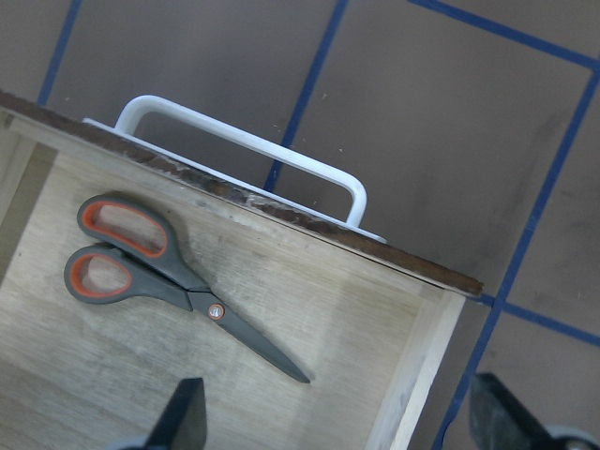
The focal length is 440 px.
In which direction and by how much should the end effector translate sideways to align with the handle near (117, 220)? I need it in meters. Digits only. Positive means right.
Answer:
-0.145
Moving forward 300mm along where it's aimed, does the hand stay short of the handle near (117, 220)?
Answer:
no
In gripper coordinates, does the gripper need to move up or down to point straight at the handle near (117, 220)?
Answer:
up
